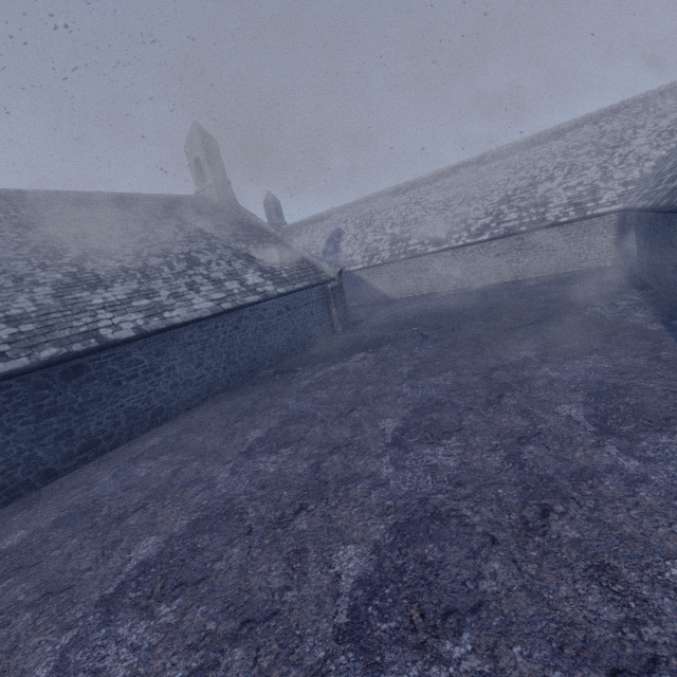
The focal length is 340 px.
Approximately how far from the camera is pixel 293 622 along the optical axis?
354cm

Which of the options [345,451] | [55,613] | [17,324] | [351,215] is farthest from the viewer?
[351,215]

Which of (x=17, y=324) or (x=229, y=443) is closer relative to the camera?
(x=229, y=443)

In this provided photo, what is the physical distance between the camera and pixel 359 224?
30297 mm

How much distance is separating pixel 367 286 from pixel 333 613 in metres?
25.1

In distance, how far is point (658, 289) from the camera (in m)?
11.7

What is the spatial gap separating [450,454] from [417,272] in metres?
20.7

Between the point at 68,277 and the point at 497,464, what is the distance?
12790 mm

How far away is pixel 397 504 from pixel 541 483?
77.1 inches

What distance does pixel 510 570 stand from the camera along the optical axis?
3527 mm

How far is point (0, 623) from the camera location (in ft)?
14.6

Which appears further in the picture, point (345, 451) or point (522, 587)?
point (345, 451)

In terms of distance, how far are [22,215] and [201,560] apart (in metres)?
14.2

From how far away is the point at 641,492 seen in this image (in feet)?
13.4

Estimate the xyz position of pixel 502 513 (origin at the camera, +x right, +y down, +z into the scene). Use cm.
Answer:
(207, 220, 425)

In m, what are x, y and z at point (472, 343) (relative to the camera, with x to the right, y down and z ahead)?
(4.40, 0.16, 11.13)

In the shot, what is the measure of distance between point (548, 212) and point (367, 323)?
12682 mm

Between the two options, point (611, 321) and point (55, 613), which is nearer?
point (55, 613)

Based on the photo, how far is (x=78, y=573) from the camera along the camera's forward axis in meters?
5.00

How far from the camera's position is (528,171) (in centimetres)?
2258

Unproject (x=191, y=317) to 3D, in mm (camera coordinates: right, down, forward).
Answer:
(-4957, -698, 11453)

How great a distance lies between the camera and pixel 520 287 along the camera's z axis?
61.1 feet

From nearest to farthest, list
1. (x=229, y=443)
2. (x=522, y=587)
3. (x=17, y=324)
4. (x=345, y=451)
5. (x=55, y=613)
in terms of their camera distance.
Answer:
(x=522, y=587), (x=55, y=613), (x=345, y=451), (x=229, y=443), (x=17, y=324)
